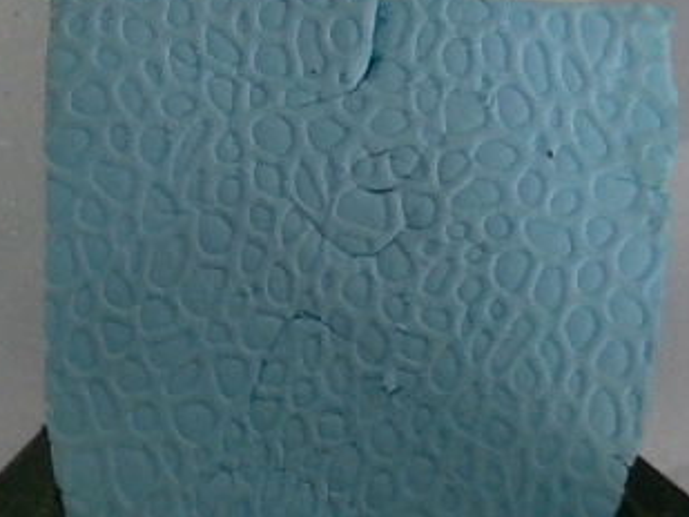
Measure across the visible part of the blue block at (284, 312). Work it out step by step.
Actual size ≈ 5.4 cm
Endpoints: (47, 304), (656, 327)
Size in the image = √((656 - 47)² + (327 - 304)²) = 609 px
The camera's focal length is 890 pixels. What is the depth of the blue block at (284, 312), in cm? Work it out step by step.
Depth = focal length · actual size / size in the image = 890 · 5.4 / 609 = 7.9 cm
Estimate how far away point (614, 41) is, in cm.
8.1
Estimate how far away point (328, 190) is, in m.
0.079
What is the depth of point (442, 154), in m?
0.079
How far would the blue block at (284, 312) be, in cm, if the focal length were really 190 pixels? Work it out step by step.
Depth = focal length · actual size / size in the image = 190 · 5.4 / 609 = 1.7 cm
